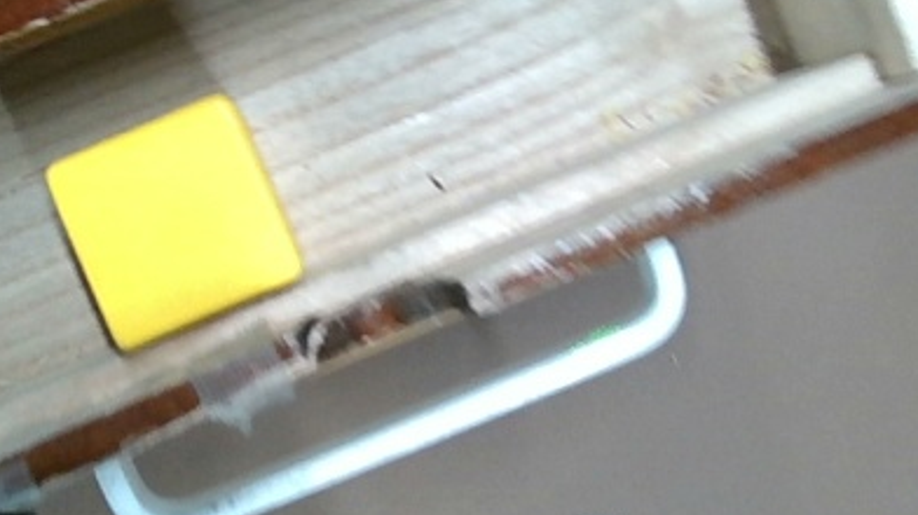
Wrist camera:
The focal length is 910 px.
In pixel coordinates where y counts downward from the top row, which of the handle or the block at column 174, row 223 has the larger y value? The handle.
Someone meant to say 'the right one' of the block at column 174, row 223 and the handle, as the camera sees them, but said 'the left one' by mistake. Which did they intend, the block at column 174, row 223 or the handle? The handle.
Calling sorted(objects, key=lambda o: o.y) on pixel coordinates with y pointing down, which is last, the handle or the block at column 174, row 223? The handle.
